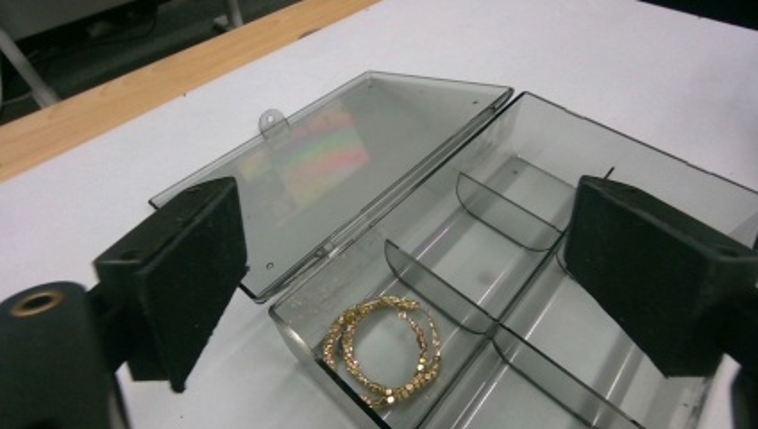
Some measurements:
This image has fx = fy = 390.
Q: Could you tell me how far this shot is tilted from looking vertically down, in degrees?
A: 39 deg
